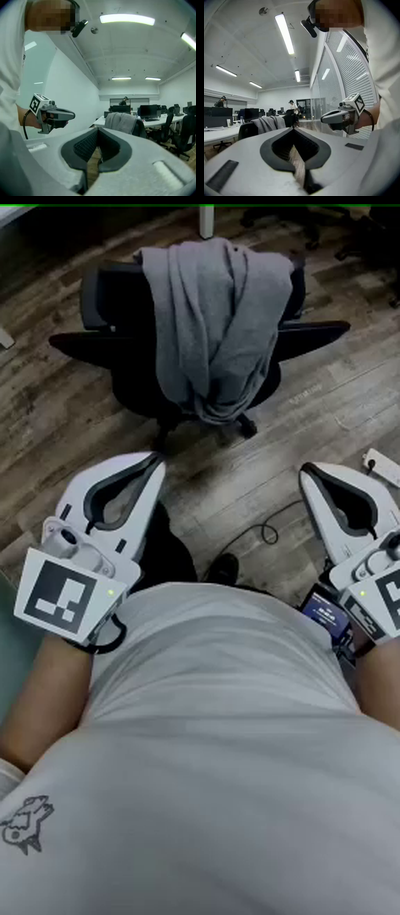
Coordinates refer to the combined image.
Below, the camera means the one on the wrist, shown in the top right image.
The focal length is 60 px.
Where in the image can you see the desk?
(210,134)

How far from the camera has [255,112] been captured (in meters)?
1.62

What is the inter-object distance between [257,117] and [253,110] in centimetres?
32.1

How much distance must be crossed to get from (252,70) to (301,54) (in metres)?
3.11

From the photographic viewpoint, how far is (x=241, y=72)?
238.3cm

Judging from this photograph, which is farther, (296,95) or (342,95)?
(296,95)

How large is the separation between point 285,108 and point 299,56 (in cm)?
392.3

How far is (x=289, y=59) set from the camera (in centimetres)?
277.4

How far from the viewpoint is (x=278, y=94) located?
484.7cm

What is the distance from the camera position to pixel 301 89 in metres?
4.89

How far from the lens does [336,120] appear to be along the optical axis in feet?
0.58

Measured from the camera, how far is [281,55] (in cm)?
234.8

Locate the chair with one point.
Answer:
(248, 130)

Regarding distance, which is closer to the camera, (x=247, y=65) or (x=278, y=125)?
(x=278, y=125)

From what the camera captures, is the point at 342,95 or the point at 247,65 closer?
the point at 342,95

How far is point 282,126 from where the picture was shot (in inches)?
12.27

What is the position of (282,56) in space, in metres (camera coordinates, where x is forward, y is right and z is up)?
(2.431, -0.936, 2.118)

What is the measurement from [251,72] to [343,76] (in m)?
4.63

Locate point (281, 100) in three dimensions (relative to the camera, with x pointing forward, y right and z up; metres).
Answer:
(4.778, -1.730, -0.218)
